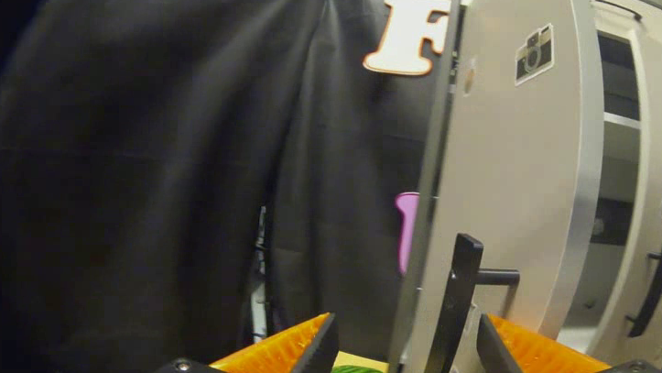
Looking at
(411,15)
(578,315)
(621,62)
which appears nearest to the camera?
(621,62)

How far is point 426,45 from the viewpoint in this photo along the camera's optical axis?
60.5 centimetres

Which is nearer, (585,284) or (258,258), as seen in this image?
(585,284)

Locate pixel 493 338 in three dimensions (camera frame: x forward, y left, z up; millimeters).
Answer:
(97, -66, -77)

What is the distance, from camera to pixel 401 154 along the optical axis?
631 mm

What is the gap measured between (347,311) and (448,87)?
635 mm

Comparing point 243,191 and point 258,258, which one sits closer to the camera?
point 243,191

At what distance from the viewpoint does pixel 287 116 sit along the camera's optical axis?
680 mm

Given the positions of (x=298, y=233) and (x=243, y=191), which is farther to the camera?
(x=298, y=233)

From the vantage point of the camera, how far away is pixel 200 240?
0.509 meters

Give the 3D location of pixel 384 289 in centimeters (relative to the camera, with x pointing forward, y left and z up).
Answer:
(64.9, -11.6, -27.7)

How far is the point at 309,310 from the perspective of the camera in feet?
2.409

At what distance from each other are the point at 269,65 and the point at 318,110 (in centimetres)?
18.4

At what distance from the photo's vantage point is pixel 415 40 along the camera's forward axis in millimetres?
614

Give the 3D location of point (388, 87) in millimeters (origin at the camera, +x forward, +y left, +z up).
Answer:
(645, -125, 266)

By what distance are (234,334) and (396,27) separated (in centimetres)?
94.7

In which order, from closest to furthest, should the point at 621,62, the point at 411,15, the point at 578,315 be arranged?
the point at 621,62
the point at 578,315
the point at 411,15

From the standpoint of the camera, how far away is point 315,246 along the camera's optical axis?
0.722 meters

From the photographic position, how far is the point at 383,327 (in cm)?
64.8

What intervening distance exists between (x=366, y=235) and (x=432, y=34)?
578mm

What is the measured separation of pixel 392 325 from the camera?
639mm

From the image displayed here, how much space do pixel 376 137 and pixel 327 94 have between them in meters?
0.189

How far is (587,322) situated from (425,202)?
1.745 feet
